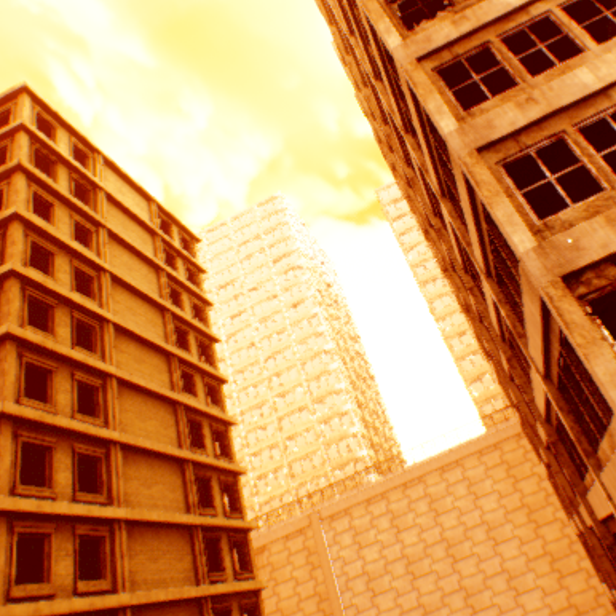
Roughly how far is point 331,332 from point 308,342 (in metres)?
3.85

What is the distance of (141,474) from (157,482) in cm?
105

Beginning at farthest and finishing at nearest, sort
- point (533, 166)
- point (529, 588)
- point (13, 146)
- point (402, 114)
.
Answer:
point (529, 588) → point (13, 146) → point (402, 114) → point (533, 166)

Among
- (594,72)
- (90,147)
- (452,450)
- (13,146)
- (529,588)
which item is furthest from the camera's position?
(452,450)

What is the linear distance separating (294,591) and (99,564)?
36.3 metres

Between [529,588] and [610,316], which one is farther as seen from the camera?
[529,588]

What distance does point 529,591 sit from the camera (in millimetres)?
42894

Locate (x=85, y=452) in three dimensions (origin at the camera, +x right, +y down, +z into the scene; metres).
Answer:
(-8.22, 5.36, 21.08)

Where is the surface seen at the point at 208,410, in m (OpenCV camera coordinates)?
(-5.36, 5.66, 30.26)

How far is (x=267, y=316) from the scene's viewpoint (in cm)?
7677

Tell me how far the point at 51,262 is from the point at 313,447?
47428mm

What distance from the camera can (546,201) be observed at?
447 inches

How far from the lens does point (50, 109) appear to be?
2889cm

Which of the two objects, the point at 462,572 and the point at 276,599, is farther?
the point at 276,599

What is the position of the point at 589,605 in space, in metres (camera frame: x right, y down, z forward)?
(23.08, 24.09, 40.75)

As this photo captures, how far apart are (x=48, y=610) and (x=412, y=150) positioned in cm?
1757

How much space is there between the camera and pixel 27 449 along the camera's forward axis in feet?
68.7

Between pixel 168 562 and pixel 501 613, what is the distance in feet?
110

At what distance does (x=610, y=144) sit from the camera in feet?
33.3

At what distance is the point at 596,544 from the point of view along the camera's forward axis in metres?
17.9

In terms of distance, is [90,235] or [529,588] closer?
[90,235]

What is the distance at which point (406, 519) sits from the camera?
4925 cm

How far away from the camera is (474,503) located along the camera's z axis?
4720 centimetres
